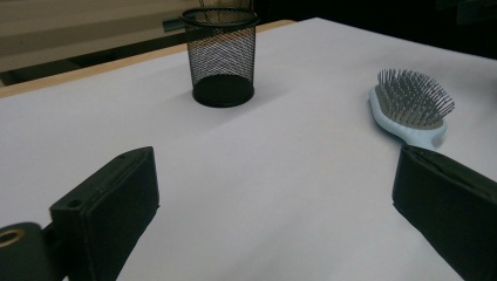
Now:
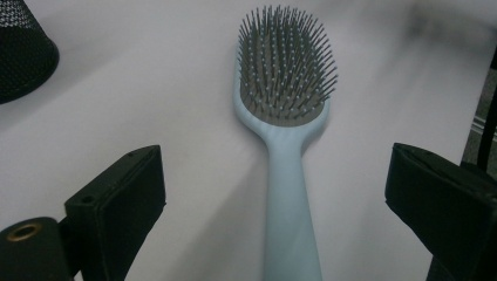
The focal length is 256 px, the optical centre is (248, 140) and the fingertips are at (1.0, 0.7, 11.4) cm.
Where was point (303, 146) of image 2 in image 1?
[432, 142]
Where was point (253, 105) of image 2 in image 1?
[393, 116]
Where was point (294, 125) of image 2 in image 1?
[425, 129]
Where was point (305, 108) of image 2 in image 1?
[430, 120]
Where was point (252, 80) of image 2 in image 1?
[390, 103]
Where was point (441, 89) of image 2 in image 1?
out of view
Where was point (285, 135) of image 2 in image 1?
[419, 133]
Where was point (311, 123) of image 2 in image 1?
[436, 130]
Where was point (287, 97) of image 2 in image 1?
[417, 113]
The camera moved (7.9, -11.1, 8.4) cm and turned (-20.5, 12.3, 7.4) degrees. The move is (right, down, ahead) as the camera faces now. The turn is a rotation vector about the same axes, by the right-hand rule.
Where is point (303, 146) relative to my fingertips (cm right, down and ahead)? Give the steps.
Same point in image 1: (432, 142)
Lens distortion: small
Corrected for the turn = (432, 142) rotated by (20.5, -12.3, -7.4) degrees = (362, 32)
Shift in y = 32 − 146 = -114 px
Pixels from centre = 32 − 140 = -108 px
Depth = (focal length × move down − pixels from centre × move ahead) ÷ shift = (256 × (-11.1) − (-108) × 8.4) ÷ (-114) = (-2841.6 − (-907.2)) ÷ (-114) = -1934.4 ÷ (-114) = 17.0 cm
Right of the camera = (x − centre x) × depth ÷ focal length = (303 − 248) × 17.0 ÷ 256 = 3.7 cm
Down from the camera = (y − centre y) × depth ÷ focal length = (146 − 140) × 17.0 ÷ 256 = 0.4 cm
Offset = (right, down, depth) − fingertips = (3.7, 0.4, 17.0) − (1.0, 0.7, 11.4) = (2.7, -0.3, 5.6) cm
Between the fingers? no
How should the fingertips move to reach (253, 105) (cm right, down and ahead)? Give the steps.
Same point in image 1: (393, 116)
Lens distortion: small
Corrected for the turn = (393, 116) rotated by (20.5, -12.3, -7.4) degrees = (329, 7)
Shift in y = 7 − 105 = -98 px
Pixels from centre = 7 − 140 = -133 px
Depth = (focal length × move down − pixels from centre × move ahead) ÷ shift = (256 × (-11.1) − (-133) × 8.4) ÷ (-98) = (-2841.6 − (-1117.2)) ÷ (-98) = -1724.4 ÷ (-98) = 17.6 cm
Right of the camera = (x − centre x) × depth ÷ focal length = (253 − 248) × 17.6 ÷ 256 = 0.3 cm
Down from the camera = (y − centre y) × depth ÷ focal length = (105 − 140) × 17.6 ÷ 256 = -2.4 cm
Offset = (right, down, depth) − fingertips = (0.3, -2.4, 17.6) − (1.0, 0.7, 11.4) = (-0.7, -3.1, 6.2) cm
Between the fingers? no
